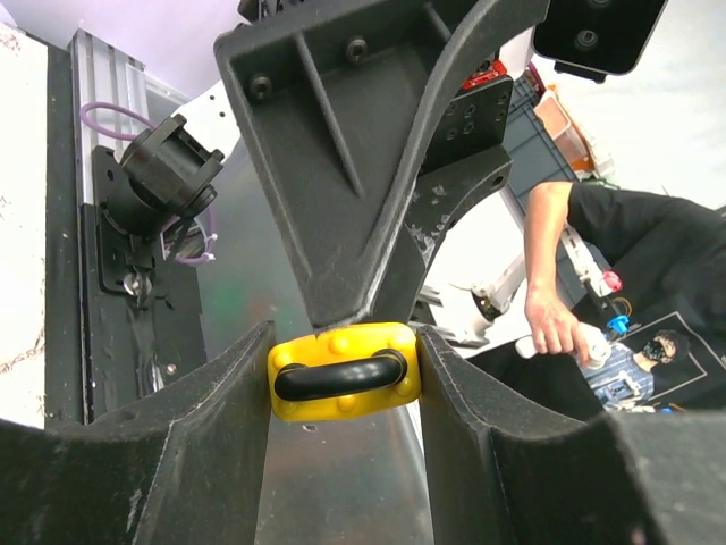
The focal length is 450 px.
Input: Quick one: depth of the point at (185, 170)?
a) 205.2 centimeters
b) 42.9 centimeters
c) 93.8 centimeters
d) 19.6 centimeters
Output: b
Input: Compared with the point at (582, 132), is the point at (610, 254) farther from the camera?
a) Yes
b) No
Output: b
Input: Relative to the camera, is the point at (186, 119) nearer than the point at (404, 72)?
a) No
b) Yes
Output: a
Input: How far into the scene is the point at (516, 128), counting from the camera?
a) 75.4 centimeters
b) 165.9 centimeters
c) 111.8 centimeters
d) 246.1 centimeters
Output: d
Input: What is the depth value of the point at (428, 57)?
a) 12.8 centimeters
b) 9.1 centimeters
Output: a
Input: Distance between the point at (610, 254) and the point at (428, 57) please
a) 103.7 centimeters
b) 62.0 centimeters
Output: a
